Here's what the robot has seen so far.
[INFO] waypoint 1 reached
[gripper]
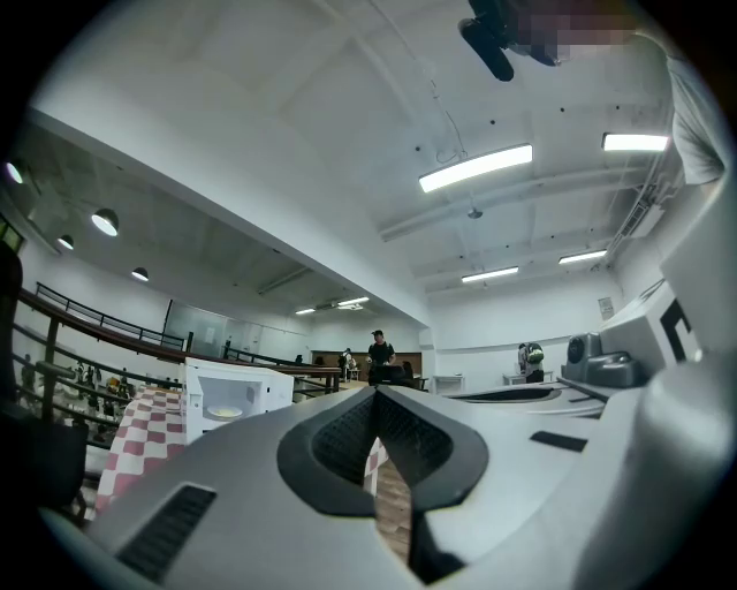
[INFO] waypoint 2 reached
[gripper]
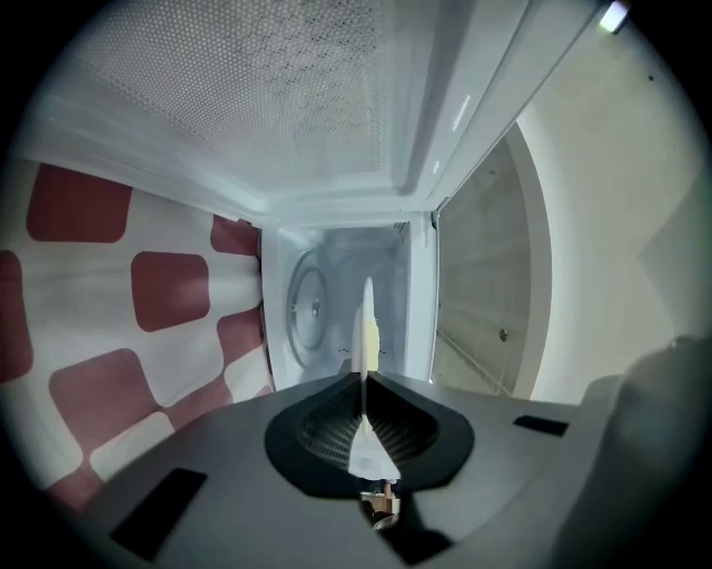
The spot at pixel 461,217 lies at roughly four hundred twelve centimetres from the camera.
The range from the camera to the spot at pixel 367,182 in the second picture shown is thirteen centimetres.
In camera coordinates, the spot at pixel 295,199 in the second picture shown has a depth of sixteen centimetres.
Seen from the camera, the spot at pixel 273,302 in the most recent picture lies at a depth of twenty-three centimetres.
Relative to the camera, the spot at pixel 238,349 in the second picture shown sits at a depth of nineteen centimetres.
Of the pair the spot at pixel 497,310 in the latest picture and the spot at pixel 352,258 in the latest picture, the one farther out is the spot at pixel 497,310 in the latest picture.
